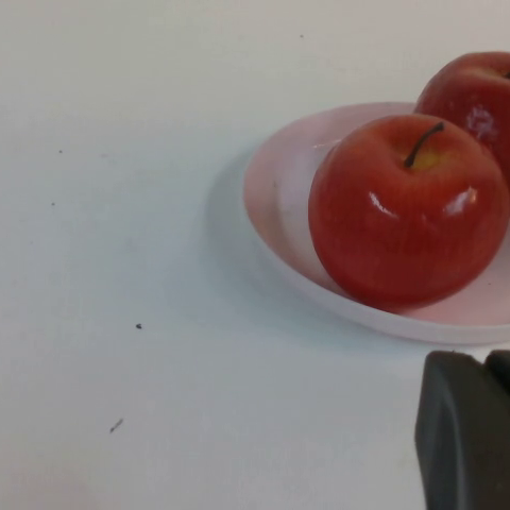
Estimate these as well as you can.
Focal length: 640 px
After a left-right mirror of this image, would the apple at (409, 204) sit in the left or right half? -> left
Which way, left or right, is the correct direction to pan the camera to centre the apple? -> right
